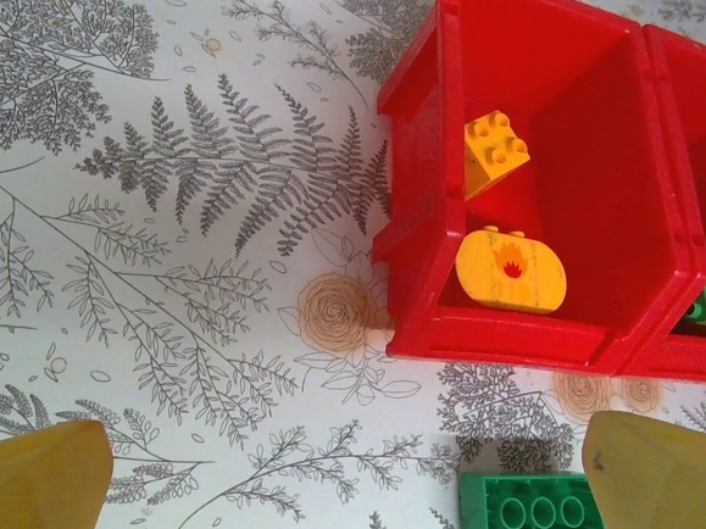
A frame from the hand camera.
In this image, is the green lego at [512, 514] less than 7 centimeters from the tips of the fingers?
A. No B. Yes
Answer: A.
